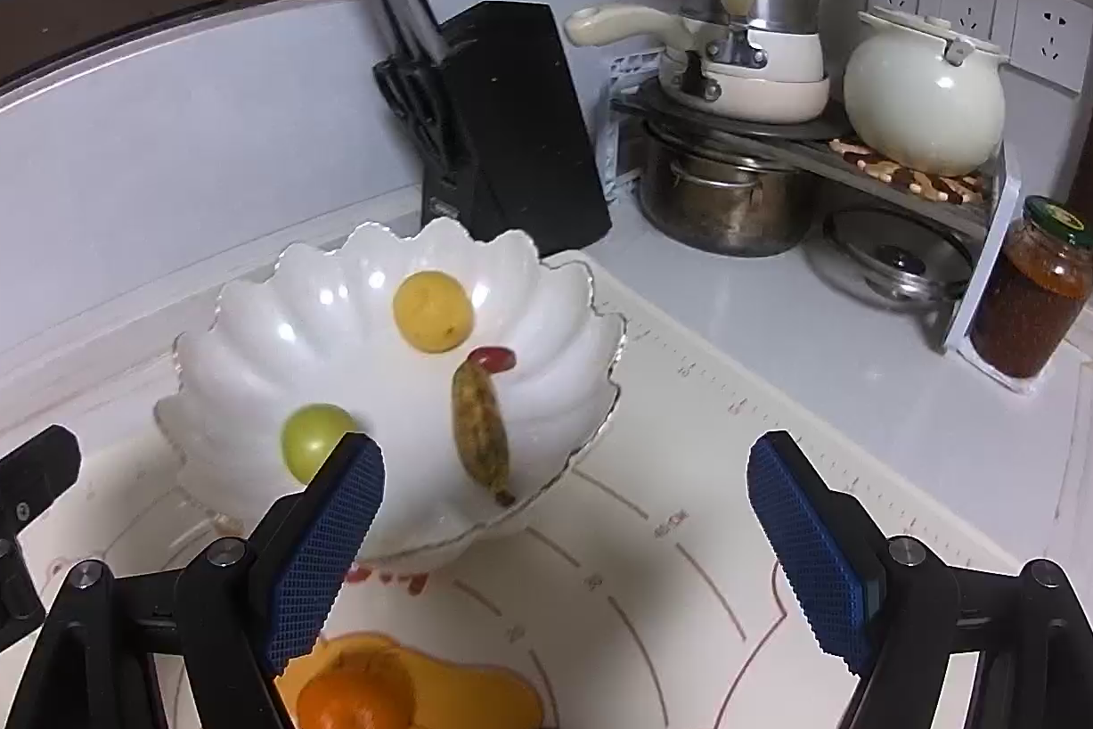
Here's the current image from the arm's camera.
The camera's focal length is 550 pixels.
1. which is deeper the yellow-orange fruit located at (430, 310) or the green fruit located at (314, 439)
The yellow-orange fruit.
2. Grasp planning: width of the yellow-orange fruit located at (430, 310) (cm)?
5.8 cm.
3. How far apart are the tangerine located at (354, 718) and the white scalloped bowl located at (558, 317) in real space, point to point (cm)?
27.6 cm.
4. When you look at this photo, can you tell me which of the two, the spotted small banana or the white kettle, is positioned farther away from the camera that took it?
The white kettle.
